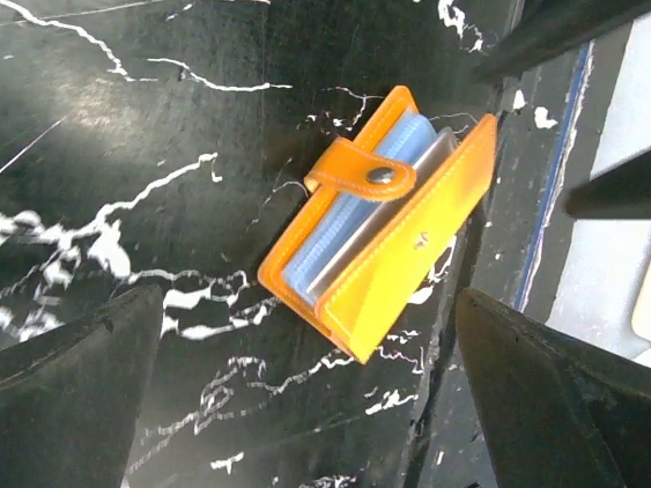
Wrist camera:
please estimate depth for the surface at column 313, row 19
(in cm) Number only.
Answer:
18.3
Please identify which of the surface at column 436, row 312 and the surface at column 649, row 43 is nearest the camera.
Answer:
surface at column 436, row 312
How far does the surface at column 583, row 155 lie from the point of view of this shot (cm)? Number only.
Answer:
35.6
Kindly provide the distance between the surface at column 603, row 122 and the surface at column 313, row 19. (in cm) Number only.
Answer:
27.1
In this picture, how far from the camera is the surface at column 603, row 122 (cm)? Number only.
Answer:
36.1
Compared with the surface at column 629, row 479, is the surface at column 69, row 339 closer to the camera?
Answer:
No
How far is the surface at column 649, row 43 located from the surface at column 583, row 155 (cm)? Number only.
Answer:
11.3
